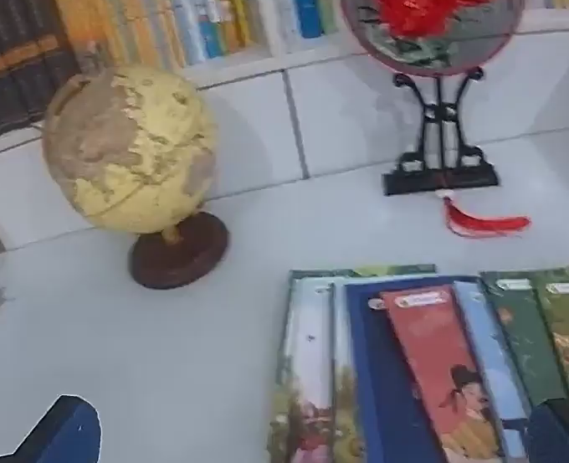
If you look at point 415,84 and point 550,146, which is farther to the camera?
point 550,146

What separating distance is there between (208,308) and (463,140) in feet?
1.235

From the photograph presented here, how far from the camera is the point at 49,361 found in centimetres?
56.6

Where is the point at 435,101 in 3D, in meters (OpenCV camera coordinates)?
(0.187, -0.164, 0.610)

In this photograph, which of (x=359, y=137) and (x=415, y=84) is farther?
(x=359, y=137)

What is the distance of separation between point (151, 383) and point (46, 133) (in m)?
0.294

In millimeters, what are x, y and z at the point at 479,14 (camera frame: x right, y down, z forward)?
(215, -244, 509)

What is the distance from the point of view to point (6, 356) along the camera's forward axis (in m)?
0.586

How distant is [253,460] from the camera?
43.2 cm

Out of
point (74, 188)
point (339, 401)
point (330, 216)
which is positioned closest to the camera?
point (339, 401)

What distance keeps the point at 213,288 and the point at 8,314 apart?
31.0 centimetres

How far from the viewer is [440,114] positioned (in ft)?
1.968

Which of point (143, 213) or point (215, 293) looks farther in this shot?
point (215, 293)

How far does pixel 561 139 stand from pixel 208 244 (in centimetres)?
54.3

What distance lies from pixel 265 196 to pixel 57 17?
37.8 cm

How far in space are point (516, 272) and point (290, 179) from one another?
35.6 centimetres

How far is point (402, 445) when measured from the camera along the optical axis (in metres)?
0.381

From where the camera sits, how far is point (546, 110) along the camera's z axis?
0.689m

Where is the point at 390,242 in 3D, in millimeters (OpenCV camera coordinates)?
(126, 13, 605)

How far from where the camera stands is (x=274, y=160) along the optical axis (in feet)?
2.346

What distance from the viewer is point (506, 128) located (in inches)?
27.90

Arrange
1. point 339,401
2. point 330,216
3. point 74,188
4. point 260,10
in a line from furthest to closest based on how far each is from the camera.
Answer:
point 330,216 → point 260,10 → point 74,188 → point 339,401

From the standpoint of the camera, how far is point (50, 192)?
2.304 feet
